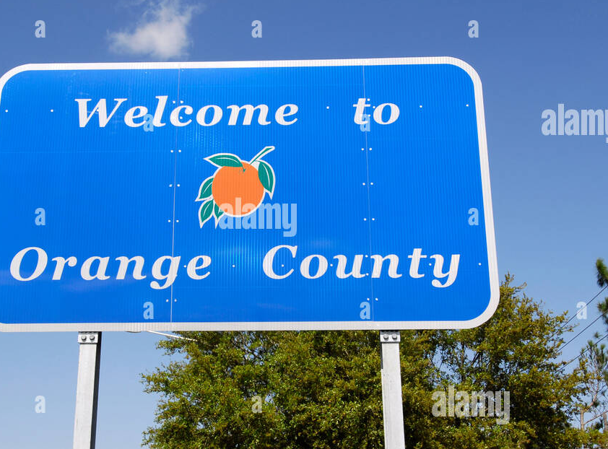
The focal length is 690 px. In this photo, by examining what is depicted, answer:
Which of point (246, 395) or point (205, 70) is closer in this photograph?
point (205, 70)

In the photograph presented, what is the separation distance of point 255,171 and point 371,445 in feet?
58.4

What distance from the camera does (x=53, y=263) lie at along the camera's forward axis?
7183mm

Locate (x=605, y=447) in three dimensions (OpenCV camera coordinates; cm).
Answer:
(1233, 918, 2900)

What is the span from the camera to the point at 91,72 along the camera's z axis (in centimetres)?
803

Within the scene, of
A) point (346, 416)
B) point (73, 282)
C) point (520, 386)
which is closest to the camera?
point (73, 282)

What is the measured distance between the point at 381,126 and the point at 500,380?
23.1 metres

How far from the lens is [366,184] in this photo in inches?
302

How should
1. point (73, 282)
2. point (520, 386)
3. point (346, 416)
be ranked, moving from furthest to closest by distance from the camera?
point (520, 386) > point (346, 416) > point (73, 282)

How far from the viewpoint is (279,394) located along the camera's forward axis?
24082 millimetres

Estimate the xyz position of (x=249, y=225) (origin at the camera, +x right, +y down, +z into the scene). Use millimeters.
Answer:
(-597, 12, 7529)

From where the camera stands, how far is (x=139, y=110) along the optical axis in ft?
25.7

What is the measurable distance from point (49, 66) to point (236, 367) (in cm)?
1883

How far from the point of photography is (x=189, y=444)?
2463 centimetres

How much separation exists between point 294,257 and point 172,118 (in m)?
2.12

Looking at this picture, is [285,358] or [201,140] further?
[285,358]

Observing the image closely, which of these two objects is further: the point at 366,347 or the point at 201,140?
the point at 366,347

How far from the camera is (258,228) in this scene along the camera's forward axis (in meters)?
7.55

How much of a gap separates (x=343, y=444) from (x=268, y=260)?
56.9ft

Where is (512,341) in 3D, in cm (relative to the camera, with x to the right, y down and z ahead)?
(851, 479, 2891)

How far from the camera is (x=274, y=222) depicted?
758 centimetres

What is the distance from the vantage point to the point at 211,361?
2702 cm

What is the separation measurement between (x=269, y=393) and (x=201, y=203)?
18.2 m
